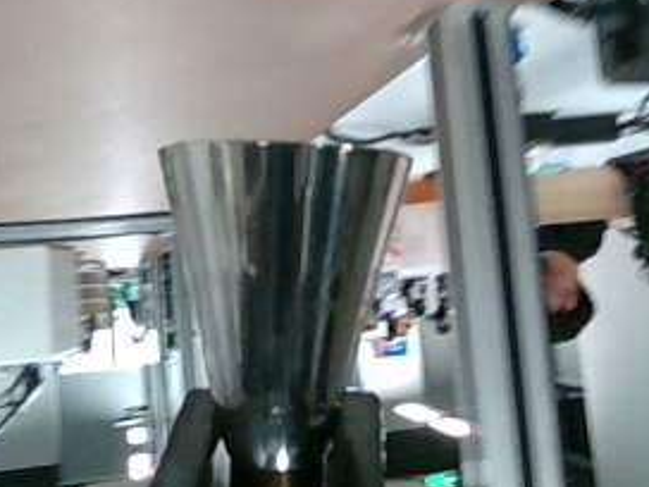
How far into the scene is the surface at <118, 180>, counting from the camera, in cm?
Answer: 120.3 cm.
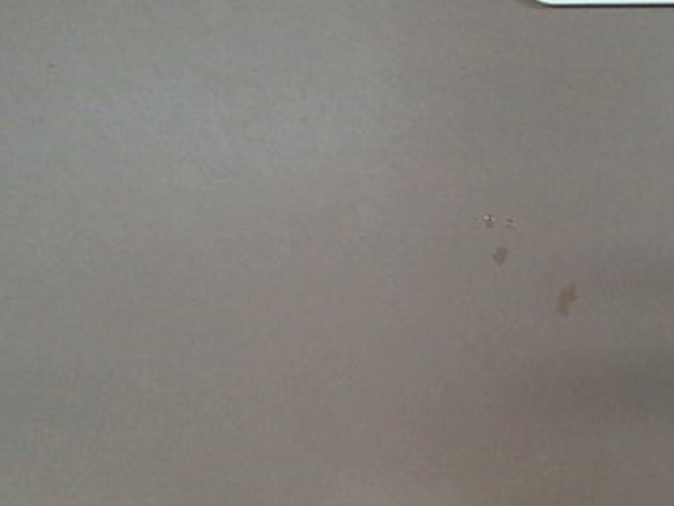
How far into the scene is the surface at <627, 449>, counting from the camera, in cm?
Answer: 60.5 cm.
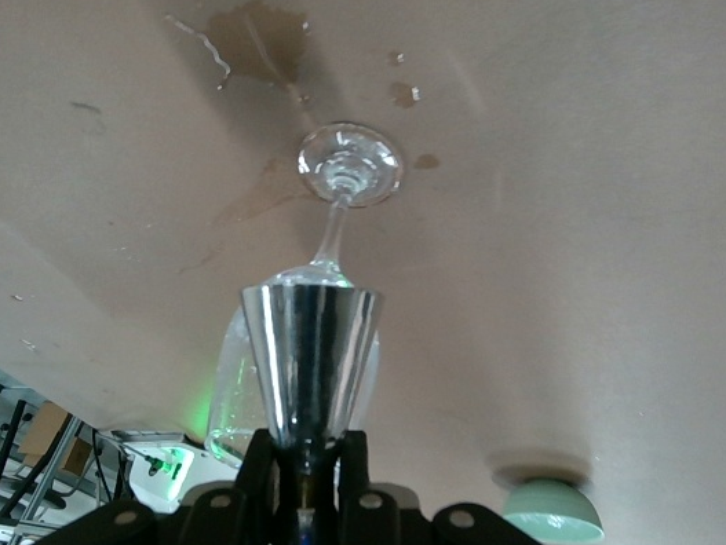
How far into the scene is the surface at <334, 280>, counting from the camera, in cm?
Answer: 28.6 cm.
